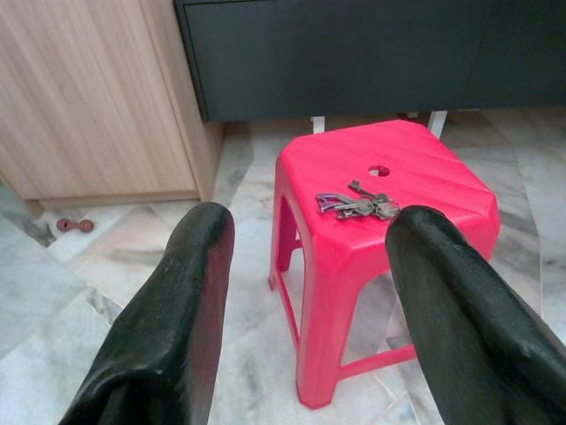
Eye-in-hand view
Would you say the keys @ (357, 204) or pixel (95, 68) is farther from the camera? pixel (95, 68)
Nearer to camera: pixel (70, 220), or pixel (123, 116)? pixel (123, 116)
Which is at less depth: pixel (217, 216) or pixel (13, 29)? pixel (217, 216)
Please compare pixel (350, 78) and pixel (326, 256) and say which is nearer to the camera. pixel (326, 256)
